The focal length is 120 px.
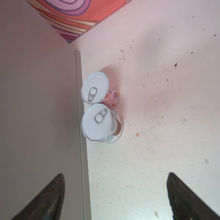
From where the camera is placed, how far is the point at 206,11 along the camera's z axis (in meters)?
0.269

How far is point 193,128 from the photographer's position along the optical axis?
226 mm

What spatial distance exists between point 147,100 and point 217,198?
195 mm

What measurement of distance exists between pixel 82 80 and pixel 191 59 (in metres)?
0.296

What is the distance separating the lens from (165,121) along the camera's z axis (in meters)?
0.252

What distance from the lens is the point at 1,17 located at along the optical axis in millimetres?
223

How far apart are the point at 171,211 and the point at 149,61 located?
293 millimetres

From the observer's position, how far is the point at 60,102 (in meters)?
0.296

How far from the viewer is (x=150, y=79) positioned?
0.291m

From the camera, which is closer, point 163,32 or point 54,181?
point 54,181

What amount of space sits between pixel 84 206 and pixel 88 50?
41.7 centimetres

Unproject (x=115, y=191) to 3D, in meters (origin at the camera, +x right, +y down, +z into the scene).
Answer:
(0.011, 0.163, 0.264)

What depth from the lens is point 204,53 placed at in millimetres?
248

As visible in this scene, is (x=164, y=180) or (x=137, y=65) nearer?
(x=164, y=180)

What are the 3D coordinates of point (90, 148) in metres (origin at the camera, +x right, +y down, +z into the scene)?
(-0.049, 0.092, 0.320)

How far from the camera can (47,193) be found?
7.4 centimetres

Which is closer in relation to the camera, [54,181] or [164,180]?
[54,181]
